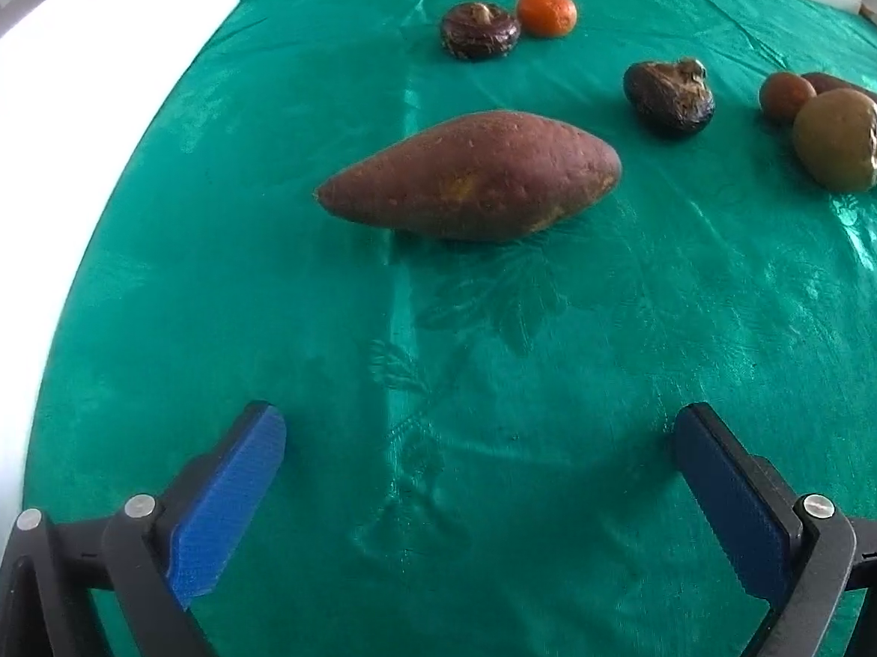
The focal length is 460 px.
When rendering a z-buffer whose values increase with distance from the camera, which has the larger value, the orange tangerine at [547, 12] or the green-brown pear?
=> The orange tangerine.
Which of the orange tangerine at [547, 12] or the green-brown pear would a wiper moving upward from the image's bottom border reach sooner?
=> The green-brown pear.
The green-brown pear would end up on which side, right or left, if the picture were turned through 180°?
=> Left.
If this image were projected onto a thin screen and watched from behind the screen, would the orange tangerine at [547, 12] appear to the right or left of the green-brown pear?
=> Right.
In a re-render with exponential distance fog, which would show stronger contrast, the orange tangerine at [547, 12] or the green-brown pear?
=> The green-brown pear.
